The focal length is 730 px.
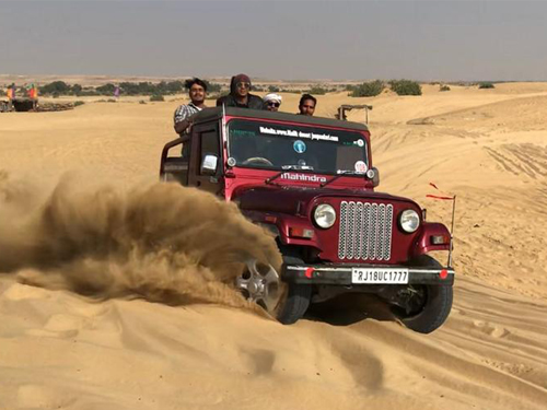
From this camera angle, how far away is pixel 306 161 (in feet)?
21.9

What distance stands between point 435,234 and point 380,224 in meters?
0.50

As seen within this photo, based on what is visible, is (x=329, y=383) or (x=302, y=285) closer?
(x=329, y=383)

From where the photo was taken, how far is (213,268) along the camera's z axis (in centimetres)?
587

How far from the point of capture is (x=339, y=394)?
4.10m

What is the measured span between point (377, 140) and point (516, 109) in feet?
46.2

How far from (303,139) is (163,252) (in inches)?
68.9

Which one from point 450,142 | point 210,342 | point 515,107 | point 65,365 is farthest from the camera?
point 515,107

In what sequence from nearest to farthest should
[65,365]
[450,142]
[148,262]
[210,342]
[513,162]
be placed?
[65,365] → [210,342] → [148,262] → [513,162] → [450,142]

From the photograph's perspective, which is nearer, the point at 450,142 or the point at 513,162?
the point at 513,162

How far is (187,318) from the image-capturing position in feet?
17.5

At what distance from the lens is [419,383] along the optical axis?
4.50m

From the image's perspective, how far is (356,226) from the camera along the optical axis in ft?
18.5

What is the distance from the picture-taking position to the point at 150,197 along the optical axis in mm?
5709

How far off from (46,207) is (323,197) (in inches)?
89.5

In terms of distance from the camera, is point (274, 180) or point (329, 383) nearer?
point (329, 383)

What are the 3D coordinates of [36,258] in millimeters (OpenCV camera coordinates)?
(-1941, 441, 6168)

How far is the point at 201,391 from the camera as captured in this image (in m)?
3.94

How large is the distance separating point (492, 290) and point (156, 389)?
5523 millimetres

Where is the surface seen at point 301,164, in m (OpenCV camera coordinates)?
(0.25, -0.37, 6.64)

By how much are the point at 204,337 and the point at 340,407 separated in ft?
4.39

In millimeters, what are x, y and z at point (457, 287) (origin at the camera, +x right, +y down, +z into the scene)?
(2153, 959, 8445)

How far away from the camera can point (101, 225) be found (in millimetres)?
5866
